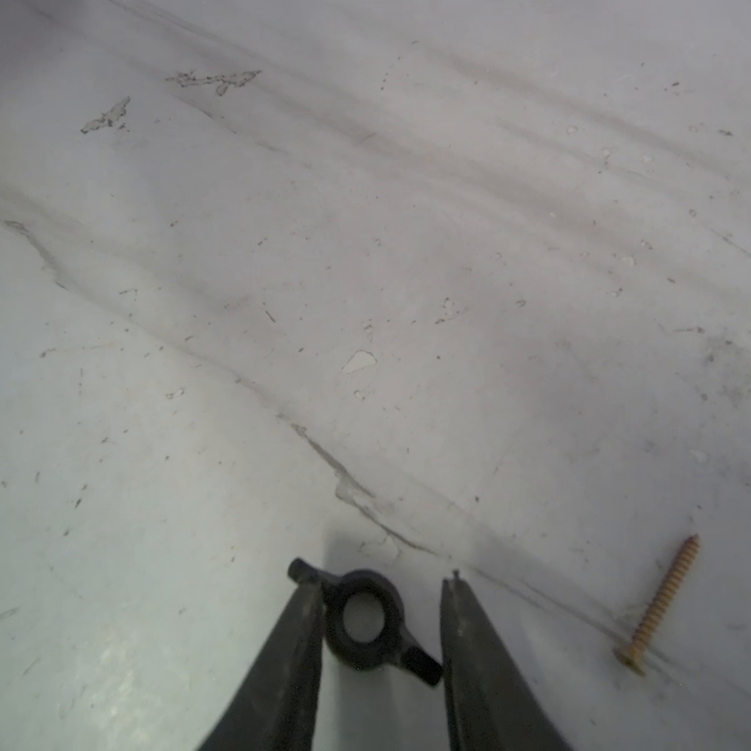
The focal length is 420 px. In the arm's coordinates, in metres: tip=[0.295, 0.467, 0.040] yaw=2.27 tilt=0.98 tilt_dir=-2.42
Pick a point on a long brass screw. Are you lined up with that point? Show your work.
Long brass screw: at (627, 653)
Going straight down, the gripper lands at: (373, 605)
Gap right in the picture ≈ 0.063 m
Gap up in the picture ≈ -0.010 m
Picture right, in the arm's axes = (cos(yaw), sin(yaw)) = (cos(2.27), sin(2.27)) = (-0.644, 0.765)
Picture up, in the arm's axes = (-sin(yaw), cos(yaw)) = (-0.765, -0.644)
Move = gap right × picture right + gap up × picture up = 0.063 × (-0.644, 0.765) + (-0.010) × (-0.765, -0.644) = (-0.033, 0.055) m
Goal = tip + move = (0.295, 0.467) + (-0.033, 0.055) = (0.262, 0.522) m
Length of the move = √((-0.033)² + 0.055²) = 0.064 m
Lined up (within 0.02 m)? 0.064 ≥ 0.02, so no
